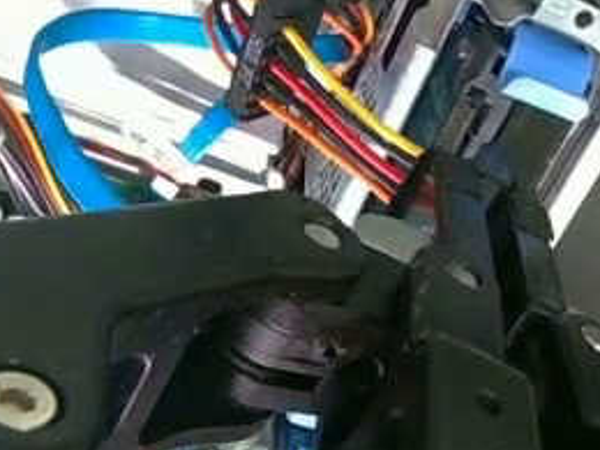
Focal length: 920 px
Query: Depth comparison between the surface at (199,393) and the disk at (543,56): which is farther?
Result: the disk at (543,56)
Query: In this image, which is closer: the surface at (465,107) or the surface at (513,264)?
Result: the surface at (513,264)
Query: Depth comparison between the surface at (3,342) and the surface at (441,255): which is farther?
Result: the surface at (441,255)
